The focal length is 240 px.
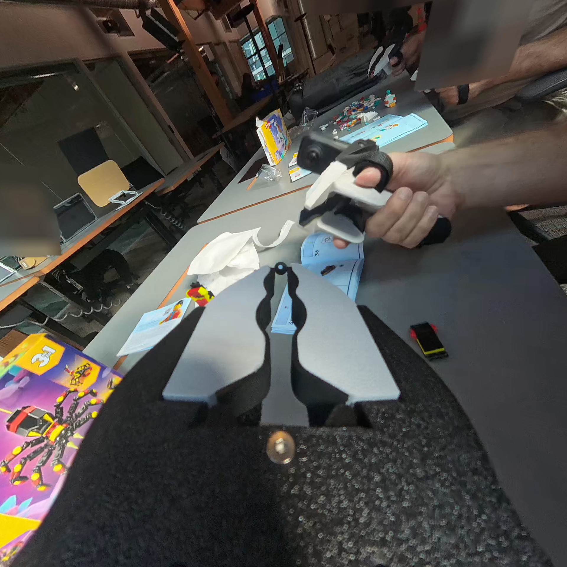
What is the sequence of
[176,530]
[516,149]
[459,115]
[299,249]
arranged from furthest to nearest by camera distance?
[459,115], [299,249], [516,149], [176,530]

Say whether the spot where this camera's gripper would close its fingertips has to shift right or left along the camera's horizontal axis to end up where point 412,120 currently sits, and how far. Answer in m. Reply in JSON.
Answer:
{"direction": "right", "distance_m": 0.335}

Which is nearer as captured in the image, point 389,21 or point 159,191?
point 389,21

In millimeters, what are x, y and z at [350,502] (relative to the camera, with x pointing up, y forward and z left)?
(-39, 42, -12)

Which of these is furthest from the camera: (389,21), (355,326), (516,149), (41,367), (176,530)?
(389,21)

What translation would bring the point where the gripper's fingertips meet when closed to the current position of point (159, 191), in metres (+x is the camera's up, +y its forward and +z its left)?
(0.841, 2.049, 1.141)

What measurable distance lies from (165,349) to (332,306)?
61 millimetres

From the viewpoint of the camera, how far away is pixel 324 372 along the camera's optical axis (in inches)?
2.72

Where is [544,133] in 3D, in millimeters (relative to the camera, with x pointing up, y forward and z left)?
(146, 231, -254)

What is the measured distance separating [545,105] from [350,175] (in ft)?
2.74

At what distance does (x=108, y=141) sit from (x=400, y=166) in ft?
17.41

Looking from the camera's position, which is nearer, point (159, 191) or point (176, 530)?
point (176, 530)

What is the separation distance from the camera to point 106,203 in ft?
6.01

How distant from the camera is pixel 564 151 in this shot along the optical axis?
8.79 inches

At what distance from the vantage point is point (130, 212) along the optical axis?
190.0cm

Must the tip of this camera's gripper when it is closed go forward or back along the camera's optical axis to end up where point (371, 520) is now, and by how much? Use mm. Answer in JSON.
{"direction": "back", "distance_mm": 103}

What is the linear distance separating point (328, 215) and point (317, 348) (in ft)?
0.65

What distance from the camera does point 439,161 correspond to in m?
0.25

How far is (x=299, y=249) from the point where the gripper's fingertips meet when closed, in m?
0.30

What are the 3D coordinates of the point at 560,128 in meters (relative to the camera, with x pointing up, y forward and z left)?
(0.149, 0.229, -0.267)

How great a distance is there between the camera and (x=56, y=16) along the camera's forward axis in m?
3.48

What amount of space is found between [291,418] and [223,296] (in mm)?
184

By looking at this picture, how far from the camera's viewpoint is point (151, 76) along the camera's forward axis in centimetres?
487.5

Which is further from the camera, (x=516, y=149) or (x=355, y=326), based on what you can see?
(x=516, y=149)

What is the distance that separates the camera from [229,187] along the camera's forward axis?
3.251 feet

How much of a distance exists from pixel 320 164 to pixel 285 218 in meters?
0.25

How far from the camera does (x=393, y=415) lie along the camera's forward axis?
2.32 inches
